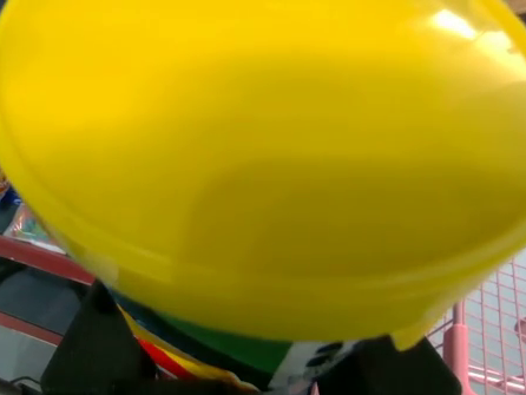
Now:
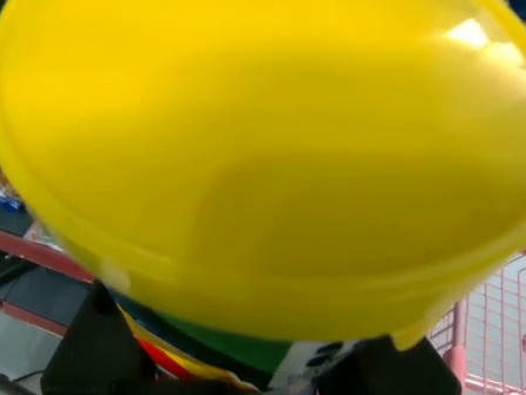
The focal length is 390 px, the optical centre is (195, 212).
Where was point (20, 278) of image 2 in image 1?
[3, 283]
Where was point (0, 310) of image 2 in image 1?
out of view
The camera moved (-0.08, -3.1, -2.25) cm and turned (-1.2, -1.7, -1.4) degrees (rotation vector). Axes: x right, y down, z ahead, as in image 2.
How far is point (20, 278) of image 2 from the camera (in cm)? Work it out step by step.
In image 1: (3, 283)
Lens distortion: small
Without the rotation = (3, 283) rotated by (1.2, 1.7, 1.4) degrees = (16, 269)
Shift in y = 269 - 278 = -9 px, too small to triangulate
Depth ≈ 115.1 cm
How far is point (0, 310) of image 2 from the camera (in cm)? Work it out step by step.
In image 1: out of view, so can't triangulate
Depth ≈ 113.7 cm
